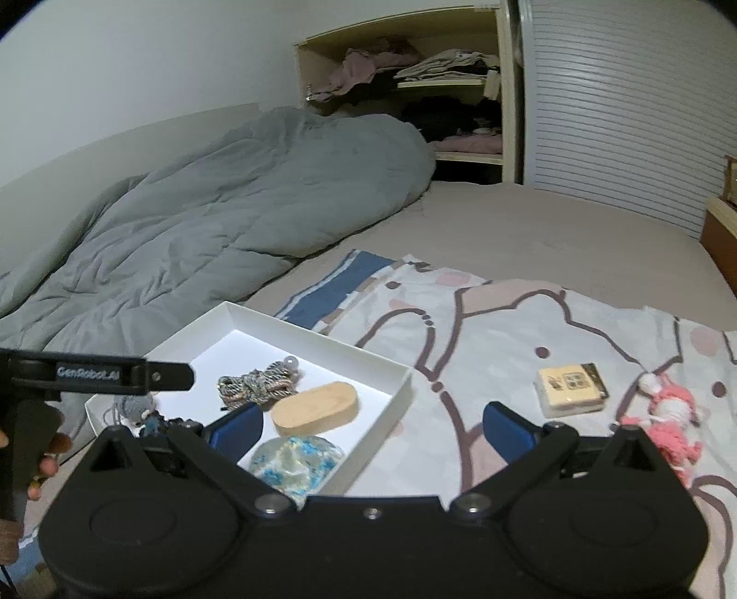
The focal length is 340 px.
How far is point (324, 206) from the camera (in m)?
0.71
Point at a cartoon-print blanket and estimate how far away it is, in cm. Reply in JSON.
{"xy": [477, 340], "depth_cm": 41.9}
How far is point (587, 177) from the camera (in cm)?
82.8
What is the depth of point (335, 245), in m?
0.74
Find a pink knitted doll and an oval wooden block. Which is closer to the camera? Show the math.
Pink knitted doll: at (661, 427), depth ≈ 22.3 cm
Oval wooden block: at (328, 406), depth ≈ 33.1 cm
Compare the depths: 22.3 < 33.1
Closer: pink knitted doll
